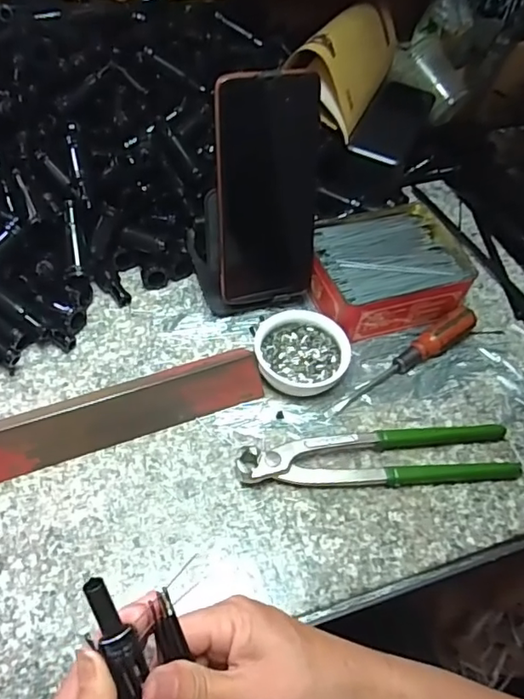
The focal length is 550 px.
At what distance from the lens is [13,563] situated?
1.113 ft

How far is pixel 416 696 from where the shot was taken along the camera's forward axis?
0.890 ft

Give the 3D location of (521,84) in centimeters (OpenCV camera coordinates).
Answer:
(29.7, -30.5, 68.9)

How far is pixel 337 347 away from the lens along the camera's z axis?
1.481ft

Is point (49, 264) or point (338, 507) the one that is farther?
point (49, 264)

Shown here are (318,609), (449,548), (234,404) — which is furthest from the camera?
(234,404)

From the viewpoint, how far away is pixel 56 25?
0.532 meters

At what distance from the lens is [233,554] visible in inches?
14.16

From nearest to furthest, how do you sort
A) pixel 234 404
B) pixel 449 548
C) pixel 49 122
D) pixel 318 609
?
1. pixel 318 609
2. pixel 449 548
3. pixel 234 404
4. pixel 49 122

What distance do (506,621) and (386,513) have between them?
62.0 centimetres

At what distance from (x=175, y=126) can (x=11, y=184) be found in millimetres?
162

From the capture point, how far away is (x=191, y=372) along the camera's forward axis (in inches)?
16.23

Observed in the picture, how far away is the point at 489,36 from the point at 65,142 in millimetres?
467

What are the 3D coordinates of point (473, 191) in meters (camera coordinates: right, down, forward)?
(0.218, -0.163, 0.613)

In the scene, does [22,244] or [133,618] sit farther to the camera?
[22,244]

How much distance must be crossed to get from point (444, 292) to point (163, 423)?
0.256 m

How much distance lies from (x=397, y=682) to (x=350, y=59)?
0.547 metres

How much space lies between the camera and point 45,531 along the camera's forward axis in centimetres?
35.4

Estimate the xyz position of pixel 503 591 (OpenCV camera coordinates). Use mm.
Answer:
(361, 368, 864)

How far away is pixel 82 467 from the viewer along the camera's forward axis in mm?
384

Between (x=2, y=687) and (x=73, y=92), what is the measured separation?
47.9cm

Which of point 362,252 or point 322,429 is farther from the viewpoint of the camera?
point 362,252

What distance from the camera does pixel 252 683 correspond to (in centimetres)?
25.4
